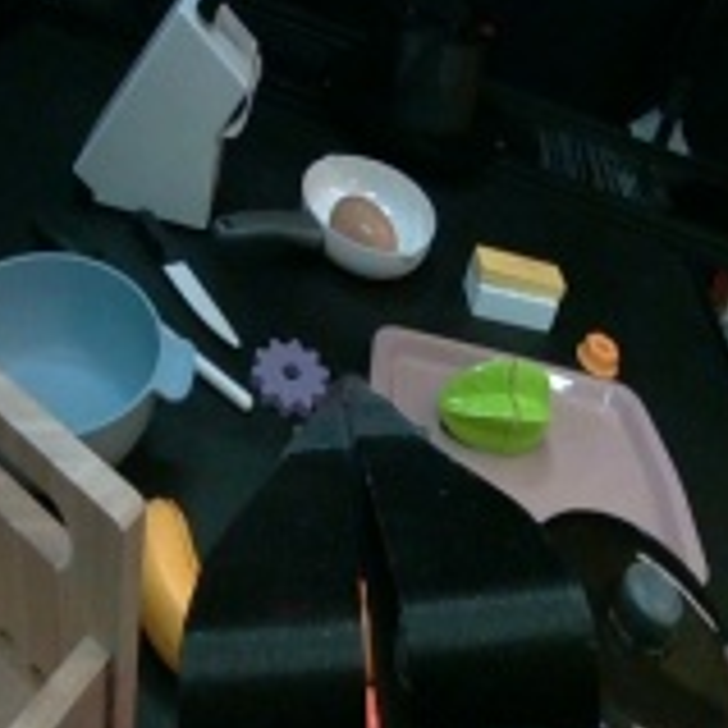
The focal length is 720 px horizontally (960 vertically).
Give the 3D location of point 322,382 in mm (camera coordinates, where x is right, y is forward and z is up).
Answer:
(-29, 502, -9)

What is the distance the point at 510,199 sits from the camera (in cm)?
73.7

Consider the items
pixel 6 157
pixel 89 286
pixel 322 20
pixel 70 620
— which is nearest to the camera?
pixel 70 620

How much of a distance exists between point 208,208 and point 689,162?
2.092ft

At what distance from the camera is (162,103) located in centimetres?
54.3

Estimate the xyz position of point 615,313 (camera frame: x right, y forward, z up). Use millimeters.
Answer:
(226, 655, 35)

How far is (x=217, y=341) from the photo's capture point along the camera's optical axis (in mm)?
504

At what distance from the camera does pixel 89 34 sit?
0.736 metres

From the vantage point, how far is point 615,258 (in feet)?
2.351

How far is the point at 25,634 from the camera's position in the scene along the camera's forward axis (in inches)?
11.90

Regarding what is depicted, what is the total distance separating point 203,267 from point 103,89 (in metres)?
0.235

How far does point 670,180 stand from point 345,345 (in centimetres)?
54.2

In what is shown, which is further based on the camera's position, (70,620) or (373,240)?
(373,240)

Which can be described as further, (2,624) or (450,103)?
(450,103)

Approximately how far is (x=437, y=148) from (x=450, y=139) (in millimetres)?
25

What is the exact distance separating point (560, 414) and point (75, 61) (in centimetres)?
53.0

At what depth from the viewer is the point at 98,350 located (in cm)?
43.5

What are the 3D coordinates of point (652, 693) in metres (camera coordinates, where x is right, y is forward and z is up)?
(0.125, 0.321, -0.107)

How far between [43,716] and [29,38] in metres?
0.617

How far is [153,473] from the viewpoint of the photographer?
1.384ft

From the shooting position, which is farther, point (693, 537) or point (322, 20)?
point (322, 20)

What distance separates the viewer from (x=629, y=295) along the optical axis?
0.678 metres

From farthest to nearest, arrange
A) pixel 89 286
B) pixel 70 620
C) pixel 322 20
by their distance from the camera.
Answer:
pixel 322 20 > pixel 89 286 > pixel 70 620
